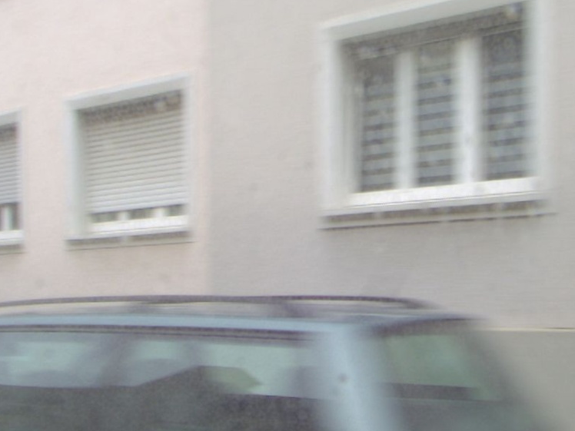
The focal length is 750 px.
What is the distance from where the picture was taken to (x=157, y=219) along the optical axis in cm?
836

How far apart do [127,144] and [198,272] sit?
72.9 inches

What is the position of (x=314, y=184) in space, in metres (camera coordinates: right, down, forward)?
(0.23, -0.24, 6.51)

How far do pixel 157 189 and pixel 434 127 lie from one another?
3371 millimetres

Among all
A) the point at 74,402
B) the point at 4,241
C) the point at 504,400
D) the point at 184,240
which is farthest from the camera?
the point at 4,241

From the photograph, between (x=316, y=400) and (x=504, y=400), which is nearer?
(x=504, y=400)

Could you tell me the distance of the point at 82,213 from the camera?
885 centimetres

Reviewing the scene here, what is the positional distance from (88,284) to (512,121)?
4.99m

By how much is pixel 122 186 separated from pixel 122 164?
0.82 feet

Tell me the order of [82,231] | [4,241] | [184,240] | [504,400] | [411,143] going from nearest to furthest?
[504,400]
[411,143]
[184,240]
[82,231]
[4,241]

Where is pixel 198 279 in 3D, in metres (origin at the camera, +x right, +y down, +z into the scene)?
(-0.90, 0.63, 7.68)

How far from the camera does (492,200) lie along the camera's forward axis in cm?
585

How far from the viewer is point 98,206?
29.1 ft

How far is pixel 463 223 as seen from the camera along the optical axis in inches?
226

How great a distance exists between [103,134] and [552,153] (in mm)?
5296

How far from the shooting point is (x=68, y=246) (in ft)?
28.9

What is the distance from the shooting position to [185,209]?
26.9 feet

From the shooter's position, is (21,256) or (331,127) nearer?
(331,127)

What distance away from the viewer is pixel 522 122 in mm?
5978

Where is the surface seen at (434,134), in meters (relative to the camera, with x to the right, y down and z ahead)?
(1.21, -0.63, 6.25)

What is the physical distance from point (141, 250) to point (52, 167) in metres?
1.72

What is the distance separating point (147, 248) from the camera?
8.12 meters

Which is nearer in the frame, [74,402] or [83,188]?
[74,402]
